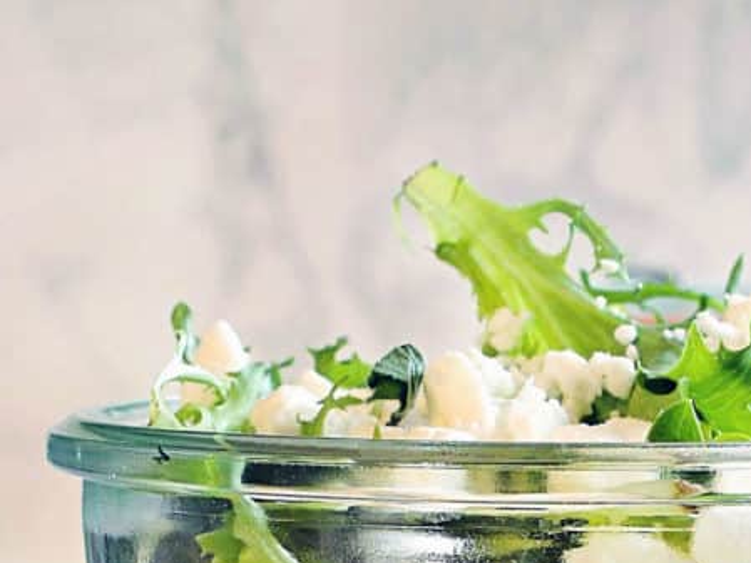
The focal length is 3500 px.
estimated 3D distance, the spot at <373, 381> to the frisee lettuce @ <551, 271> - 4.3 centimeters
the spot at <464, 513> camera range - 35.8 centimeters
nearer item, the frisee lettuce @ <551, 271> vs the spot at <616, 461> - the spot at <616, 461>
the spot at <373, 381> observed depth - 38.0 centimeters
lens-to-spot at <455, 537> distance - 36.0 centimeters
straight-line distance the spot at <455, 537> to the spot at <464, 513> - 0.3 centimeters
